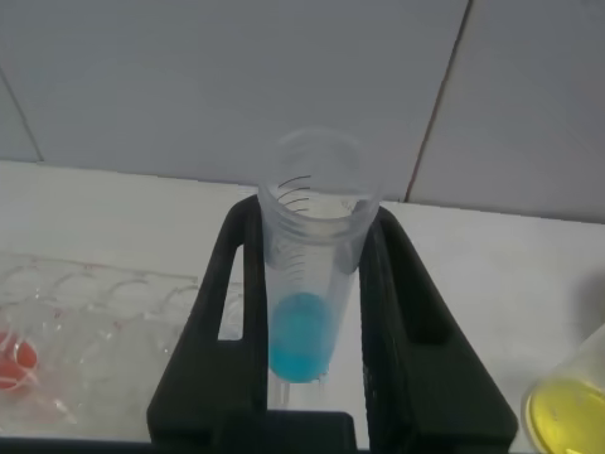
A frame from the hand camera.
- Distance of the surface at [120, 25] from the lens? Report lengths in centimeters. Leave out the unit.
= 32.9
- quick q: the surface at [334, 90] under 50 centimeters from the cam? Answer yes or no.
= Yes
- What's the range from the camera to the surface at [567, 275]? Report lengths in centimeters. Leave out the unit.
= 37.5
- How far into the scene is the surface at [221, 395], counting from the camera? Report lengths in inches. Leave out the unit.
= 2.7
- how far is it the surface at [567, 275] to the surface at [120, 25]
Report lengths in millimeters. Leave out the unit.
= 441
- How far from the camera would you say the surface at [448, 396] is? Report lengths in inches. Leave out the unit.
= 2.7
